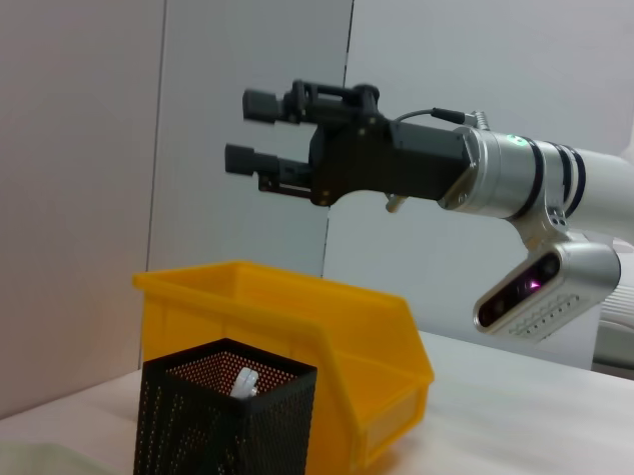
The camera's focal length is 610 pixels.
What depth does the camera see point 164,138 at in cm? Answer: 61.1 cm
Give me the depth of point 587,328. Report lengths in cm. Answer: 84.4 cm
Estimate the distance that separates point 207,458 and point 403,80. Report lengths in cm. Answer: 71.7 cm
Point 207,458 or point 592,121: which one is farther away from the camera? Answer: point 592,121
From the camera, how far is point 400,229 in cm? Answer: 93.3 cm
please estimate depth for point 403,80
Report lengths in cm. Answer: 91.2 cm
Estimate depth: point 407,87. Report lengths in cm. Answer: 91.0 cm
